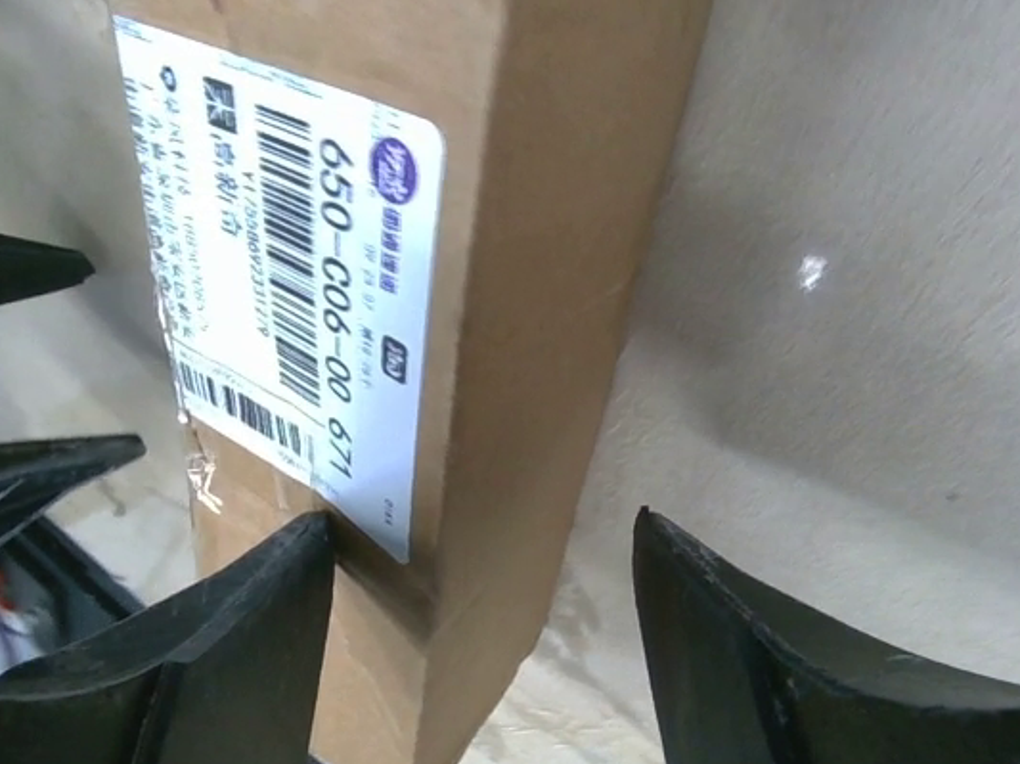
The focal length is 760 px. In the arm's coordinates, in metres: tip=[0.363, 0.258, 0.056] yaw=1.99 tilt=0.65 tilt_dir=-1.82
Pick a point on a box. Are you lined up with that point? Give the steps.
Box: pixel (404, 161)
Spot straight below the gripper: (486, 527)
Error right in the image ≈ 0.004 m
Error up in the image ≈ 0.072 m
Image right, in the arm's axes = (cos(yaw), sin(yaw)) = (cos(1.99), sin(1.99)) = (-0.407, 0.913)
Image up, in the arm's axes = (-sin(yaw), cos(yaw)) = (-0.913, -0.407)
Move = error right * image right + error up * image up = 0.004 * (-0.407, 0.913) + 0.072 * (-0.913, -0.407) = (-0.067, -0.026) m
Target = tip + move = (0.363, 0.258) + (-0.067, -0.026) = (0.296, 0.232) m
Length of the move = sqrt((-0.067)^2 + (-0.026)^2) = 0.072 m
Lined up (within 0.02 m)? 0.072 >= 0.02, so no
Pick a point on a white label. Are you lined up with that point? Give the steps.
White label: pixel (289, 186)
Spot straight below the gripper: (486, 527)
Error right in the image ≈ -0.017 m
Error up in the image ≈ 0.067 m
Image right, in the arm's axes = (cos(yaw), sin(yaw)) = (cos(1.99), sin(1.99)) = (-0.407, 0.913)
Image up, in the arm's axes = (-sin(yaw), cos(yaw)) = (-0.913, -0.407)
Move = error right * image right + error up * image up = -0.017 * (-0.407, 0.913) + 0.067 * (-0.913, -0.407) = (-0.054, -0.043) m
Target = tip + move = (0.363, 0.258) + (-0.054, -0.043) = (0.309, 0.215) m
Length of the move = sqrt((-0.054)^2 + (-0.043)^2) = 0.069 m
Lined up (within 0.02 m)? 0.069 >= 0.02, so no
